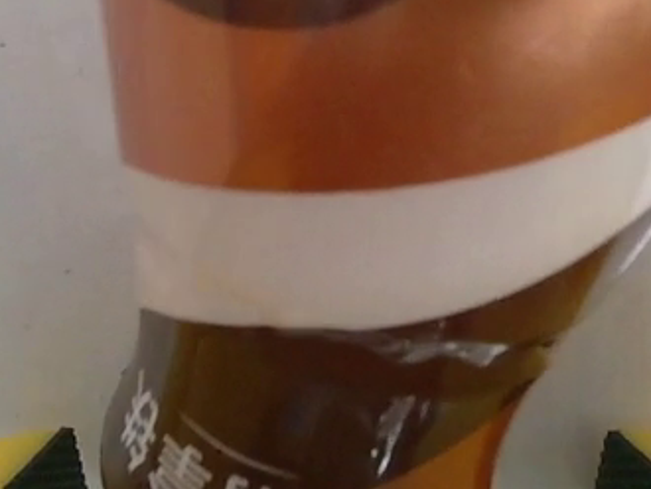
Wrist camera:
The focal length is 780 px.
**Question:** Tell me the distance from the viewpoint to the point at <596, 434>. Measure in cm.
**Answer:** 9.3 cm.

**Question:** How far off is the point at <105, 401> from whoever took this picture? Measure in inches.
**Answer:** 3.8 in.

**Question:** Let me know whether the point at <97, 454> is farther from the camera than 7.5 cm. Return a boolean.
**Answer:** True

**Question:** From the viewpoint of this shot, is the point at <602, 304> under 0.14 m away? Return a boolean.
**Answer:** True

